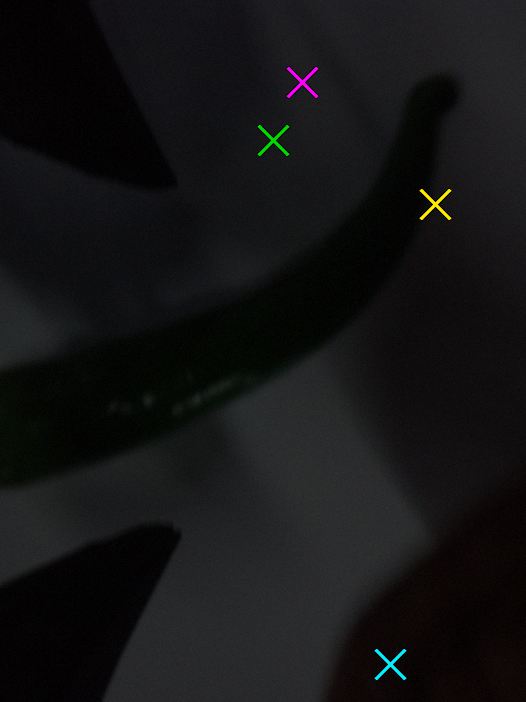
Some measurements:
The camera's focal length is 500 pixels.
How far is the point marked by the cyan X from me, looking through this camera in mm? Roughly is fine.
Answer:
158 mm
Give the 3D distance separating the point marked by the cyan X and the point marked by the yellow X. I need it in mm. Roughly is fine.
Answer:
143 mm
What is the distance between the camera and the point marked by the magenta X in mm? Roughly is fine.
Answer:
143 mm
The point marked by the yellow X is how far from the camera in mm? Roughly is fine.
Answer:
150 mm
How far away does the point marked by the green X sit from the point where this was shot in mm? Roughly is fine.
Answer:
145 mm
